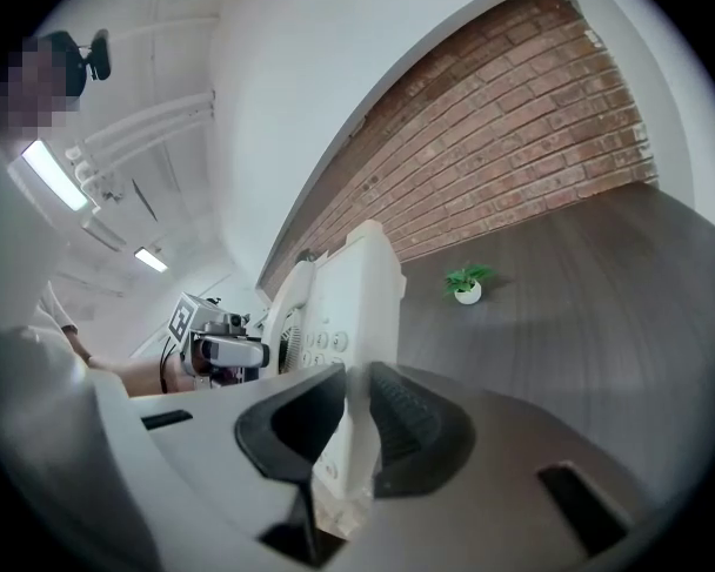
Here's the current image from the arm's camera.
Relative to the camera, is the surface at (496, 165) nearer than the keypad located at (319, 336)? no
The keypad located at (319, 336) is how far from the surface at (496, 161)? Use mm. 740 millimetres
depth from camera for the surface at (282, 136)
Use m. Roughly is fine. 0.73 metres
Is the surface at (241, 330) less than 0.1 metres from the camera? no
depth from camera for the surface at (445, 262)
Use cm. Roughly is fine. 64 centimetres
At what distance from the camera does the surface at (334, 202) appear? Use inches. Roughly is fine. 40 inches
